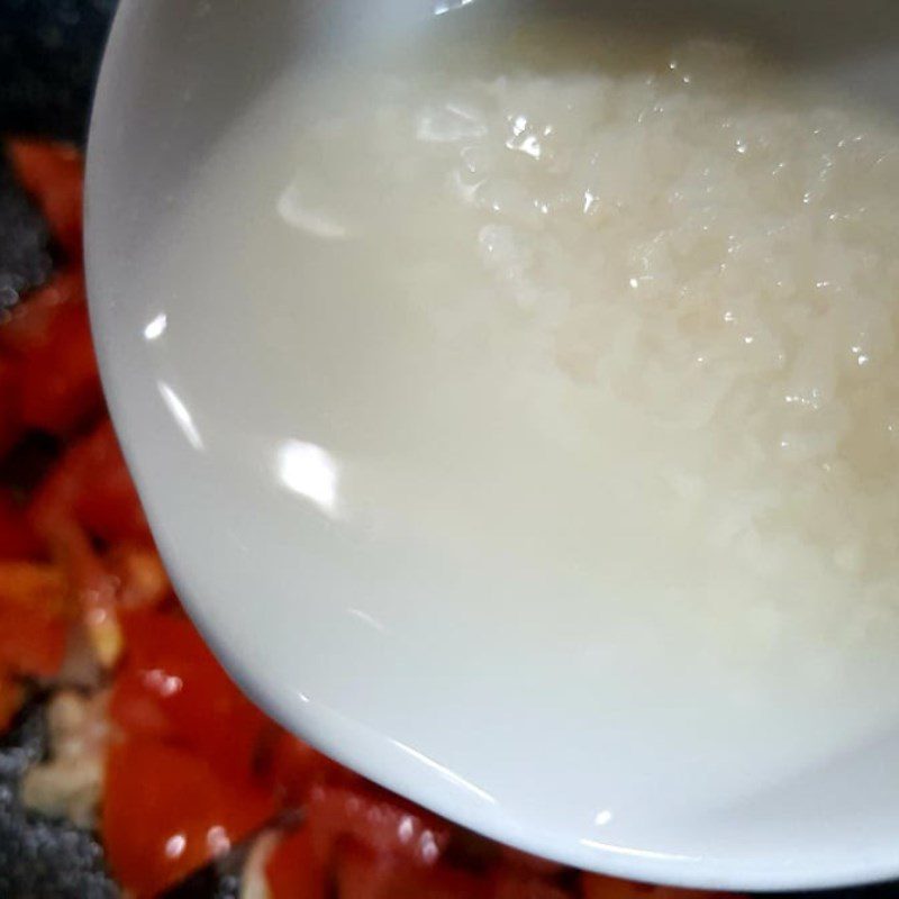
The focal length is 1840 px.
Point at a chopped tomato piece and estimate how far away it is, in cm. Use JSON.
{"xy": [183, 695], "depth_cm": 24.6}
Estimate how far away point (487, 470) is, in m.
0.199
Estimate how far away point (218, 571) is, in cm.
19.1
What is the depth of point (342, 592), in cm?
19.6
